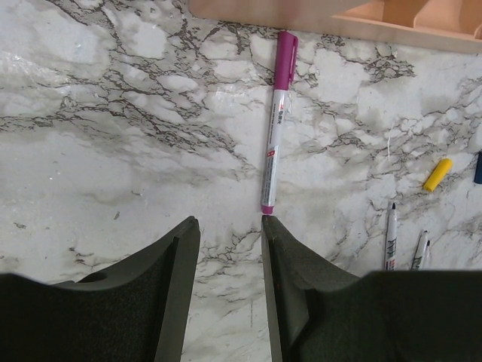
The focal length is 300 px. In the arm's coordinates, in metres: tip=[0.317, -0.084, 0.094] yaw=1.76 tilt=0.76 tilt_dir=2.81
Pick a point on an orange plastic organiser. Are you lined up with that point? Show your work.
Orange plastic organiser: at (435, 24)
Going straight down, the gripper lands at: (186, 187)
Gap right in the picture ~ 0.217 m
Gap up in the picture ~ 0.128 m
Picture right, in the arm's axes = (cos(yaw), sin(yaw)) = (cos(1.76), sin(1.76)) = (-0.188, 0.982)
Picture up, in the arm's axes = (-sin(yaw), cos(yaw)) = (-0.982, -0.188)
Move = gap right * picture right + gap up * picture up = 0.217 * (-0.188, 0.982) + 0.128 * (-0.982, -0.188) = (-0.166, 0.189) m
Target = tip + move = (0.317, -0.084) + (-0.166, 0.189) = (0.151, 0.105) m
Distance to move = sqrt((-0.166)**2 + 0.189**2) = 0.252 m
Lined up (within 0.02 m)? 0.252 >= 0.02, so no
